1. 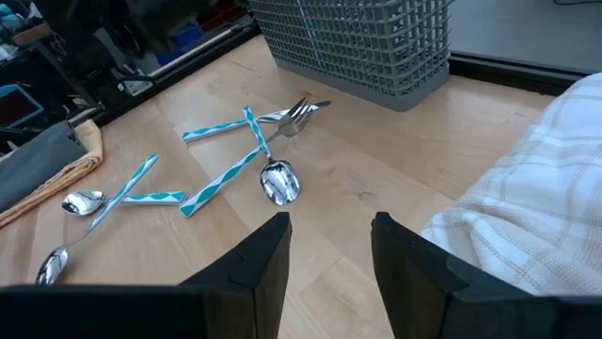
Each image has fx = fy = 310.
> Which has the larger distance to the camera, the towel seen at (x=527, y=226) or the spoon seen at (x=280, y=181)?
the spoon
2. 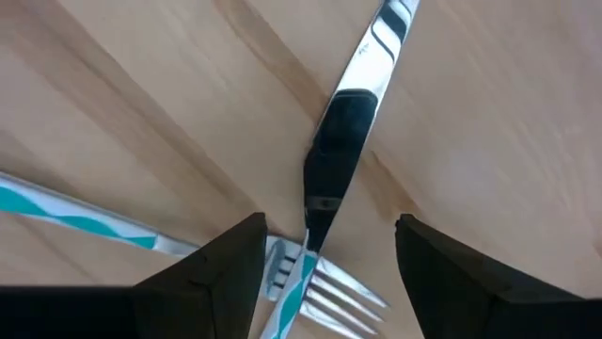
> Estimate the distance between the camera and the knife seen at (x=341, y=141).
about 10.7 centimetres
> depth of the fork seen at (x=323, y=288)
about 12.4 centimetres
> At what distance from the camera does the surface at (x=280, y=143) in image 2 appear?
about 11.0 centimetres
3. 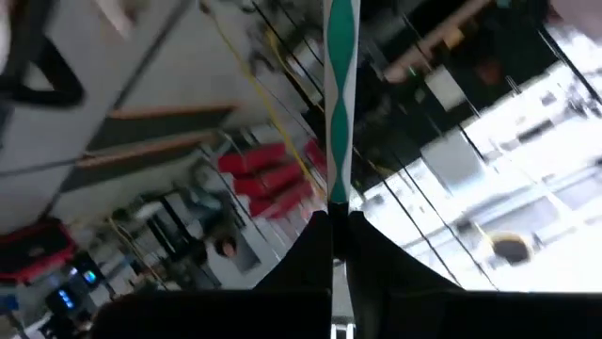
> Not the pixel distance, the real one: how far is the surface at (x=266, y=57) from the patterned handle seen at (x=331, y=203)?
about 268.0 centimetres
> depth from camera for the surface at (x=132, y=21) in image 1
about 34.0 centimetres
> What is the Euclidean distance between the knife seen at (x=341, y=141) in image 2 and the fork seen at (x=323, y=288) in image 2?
about 6.1 centimetres
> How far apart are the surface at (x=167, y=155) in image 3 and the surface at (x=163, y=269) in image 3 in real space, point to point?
about 154.9 centimetres
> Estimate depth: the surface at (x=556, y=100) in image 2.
about 11.0 centimetres
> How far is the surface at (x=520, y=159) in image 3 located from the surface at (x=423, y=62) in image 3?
about 139.6 centimetres
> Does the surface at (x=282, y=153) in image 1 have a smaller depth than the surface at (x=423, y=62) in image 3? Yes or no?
yes
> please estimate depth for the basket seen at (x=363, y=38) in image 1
about 32.0 centimetres
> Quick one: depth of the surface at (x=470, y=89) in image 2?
about 10.8 centimetres
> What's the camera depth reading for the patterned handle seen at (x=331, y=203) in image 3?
about 9.9 centimetres
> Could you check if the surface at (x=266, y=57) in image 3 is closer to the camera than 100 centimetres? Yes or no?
no
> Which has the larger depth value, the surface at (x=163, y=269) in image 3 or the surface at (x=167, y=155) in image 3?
the surface at (x=163, y=269) in image 3
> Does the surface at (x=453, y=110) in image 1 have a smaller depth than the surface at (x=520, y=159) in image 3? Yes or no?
yes
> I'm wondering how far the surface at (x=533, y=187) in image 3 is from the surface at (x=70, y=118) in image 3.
about 360.8 centimetres
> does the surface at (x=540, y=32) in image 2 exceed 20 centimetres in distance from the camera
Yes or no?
no
